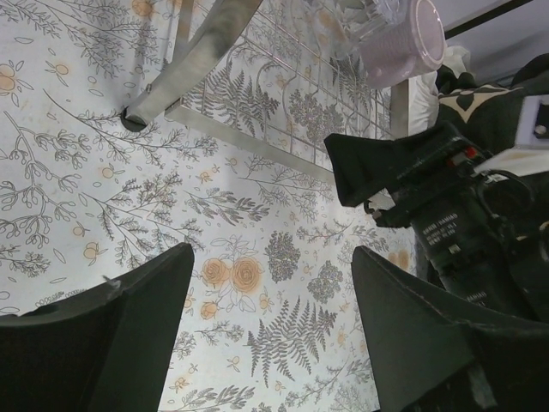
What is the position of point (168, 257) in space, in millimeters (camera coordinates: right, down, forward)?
(-40, 17, 123)

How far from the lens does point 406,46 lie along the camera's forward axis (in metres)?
0.432

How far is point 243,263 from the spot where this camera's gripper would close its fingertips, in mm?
229

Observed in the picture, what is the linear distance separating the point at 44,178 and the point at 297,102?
0.315 metres

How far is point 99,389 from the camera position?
7.4 centimetres

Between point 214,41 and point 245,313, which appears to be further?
point 245,313

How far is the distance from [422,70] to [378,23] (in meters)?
0.111

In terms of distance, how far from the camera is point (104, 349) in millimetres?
75

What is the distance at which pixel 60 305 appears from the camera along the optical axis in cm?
8.0

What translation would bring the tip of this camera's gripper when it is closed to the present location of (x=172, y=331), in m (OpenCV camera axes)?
(-0.035, 0.027, -0.024)

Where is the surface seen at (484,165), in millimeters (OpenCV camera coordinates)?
(155, -34, 245)

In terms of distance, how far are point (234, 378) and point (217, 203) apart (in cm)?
18.7

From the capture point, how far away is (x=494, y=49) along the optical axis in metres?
0.756

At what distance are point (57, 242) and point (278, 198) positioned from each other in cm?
23.9

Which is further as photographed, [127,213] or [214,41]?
[127,213]

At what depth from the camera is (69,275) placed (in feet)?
0.852

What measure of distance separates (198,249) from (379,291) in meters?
0.254

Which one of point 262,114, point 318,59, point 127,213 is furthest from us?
point 318,59

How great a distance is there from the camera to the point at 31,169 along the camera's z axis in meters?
0.249

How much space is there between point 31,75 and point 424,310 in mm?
313

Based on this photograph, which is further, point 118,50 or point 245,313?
point 245,313

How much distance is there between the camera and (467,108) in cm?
62.2

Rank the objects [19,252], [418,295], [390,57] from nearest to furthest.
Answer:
1. [418,295]
2. [19,252]
3. [390,57]

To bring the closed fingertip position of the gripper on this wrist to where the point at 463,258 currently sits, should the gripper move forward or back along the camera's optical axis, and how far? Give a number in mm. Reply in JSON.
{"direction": "forward", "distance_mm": 95}

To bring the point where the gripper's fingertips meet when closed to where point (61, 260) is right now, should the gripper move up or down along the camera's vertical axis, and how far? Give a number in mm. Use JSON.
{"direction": "down", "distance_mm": 20}

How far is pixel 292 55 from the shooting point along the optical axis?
460mm

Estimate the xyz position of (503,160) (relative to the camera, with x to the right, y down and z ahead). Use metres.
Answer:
(0.166, -0.036, 0.242)
